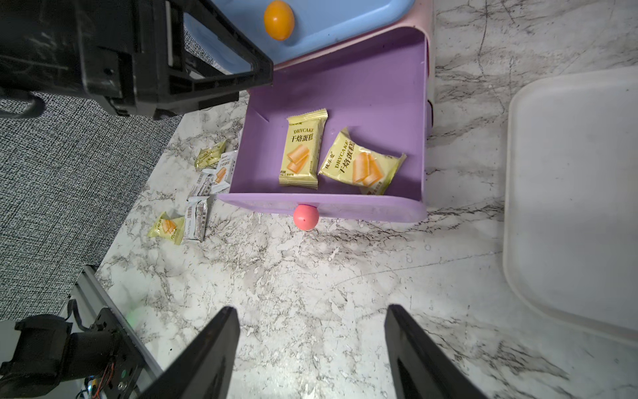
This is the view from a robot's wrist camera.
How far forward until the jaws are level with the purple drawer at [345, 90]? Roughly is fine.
22 cm
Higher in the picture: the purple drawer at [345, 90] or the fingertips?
the purple drawer at [345, 90]
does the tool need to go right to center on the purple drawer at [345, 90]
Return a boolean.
true
